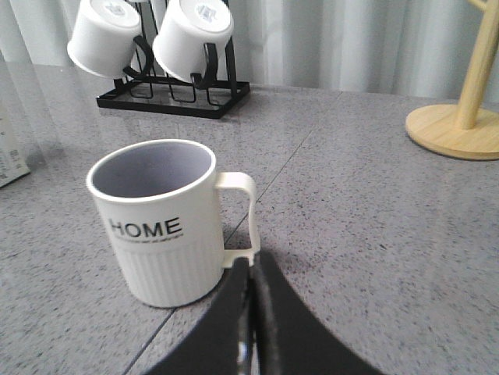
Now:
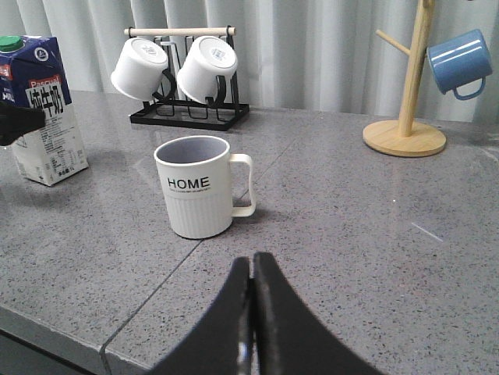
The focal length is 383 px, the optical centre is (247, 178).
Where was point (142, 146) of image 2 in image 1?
[107, 140]
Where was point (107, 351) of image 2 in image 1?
out of view
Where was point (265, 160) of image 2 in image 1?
[272, 163]
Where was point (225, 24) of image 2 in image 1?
out of view
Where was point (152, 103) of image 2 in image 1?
[126, 81]
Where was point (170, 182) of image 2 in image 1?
[114, 226]
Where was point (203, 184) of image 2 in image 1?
[169, 230]
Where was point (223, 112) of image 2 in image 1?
[216, 93]
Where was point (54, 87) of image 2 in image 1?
out of view
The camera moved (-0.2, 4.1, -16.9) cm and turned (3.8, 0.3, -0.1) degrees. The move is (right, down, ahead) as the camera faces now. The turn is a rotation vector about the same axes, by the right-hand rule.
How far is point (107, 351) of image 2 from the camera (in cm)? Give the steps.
Same point in image 1: out of view, so can't triangulate
Estimated depth ≈ 31.5 cm
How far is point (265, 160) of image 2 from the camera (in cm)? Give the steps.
Same point in image 1: (272, 163)
Lens distortion: small
Corrected for the turn = (272, 163) rotated by (-3.8, -0.3, 0.1) degrees = (270, 188)
Disparity in y = 188 - 160 = 28 px
Pixels from centre = 188 - 178 = 10 px
Depth = (focal length · move down - pixels from centre · move ahead) / disparity = (383 · 4.1 - 10 · (-16.9)) / 28 = (1570.3 - (-169)) / 28 = 1739.3 / 28 = 62.1 cm
